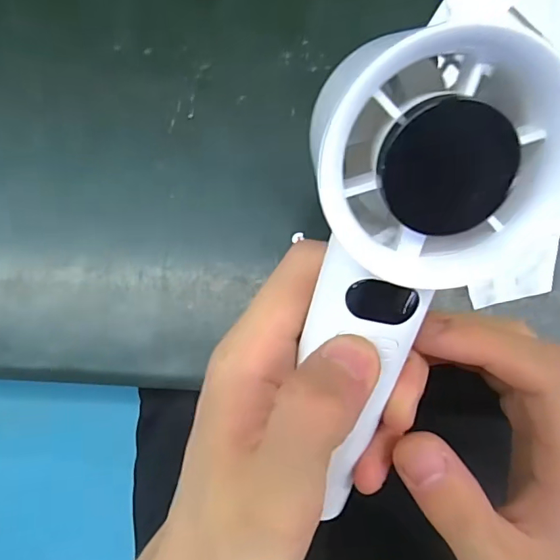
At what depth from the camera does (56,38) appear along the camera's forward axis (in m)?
0.233

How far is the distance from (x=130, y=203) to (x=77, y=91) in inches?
2.32

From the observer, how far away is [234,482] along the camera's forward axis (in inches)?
5.20

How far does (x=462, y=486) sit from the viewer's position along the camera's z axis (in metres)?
0.154

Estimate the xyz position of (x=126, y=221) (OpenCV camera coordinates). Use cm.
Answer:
(-7.1, -2.6, 22.3)

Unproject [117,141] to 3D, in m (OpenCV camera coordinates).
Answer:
(-0.076, -0.063, 0.227)

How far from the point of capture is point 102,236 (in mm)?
223

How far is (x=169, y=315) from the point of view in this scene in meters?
0.217

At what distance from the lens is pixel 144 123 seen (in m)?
0.228

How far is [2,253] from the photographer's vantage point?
8.67 inches

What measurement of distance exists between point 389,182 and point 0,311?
188mm

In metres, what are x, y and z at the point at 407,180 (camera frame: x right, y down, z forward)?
(0.029, -0.022, 0.111)

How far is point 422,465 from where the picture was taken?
0.156 meters

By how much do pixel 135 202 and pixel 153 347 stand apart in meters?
0.067

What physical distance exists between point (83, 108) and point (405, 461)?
0.205 meters

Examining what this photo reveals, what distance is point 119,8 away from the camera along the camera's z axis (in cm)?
23.5

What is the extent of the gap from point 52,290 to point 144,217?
0.174ft
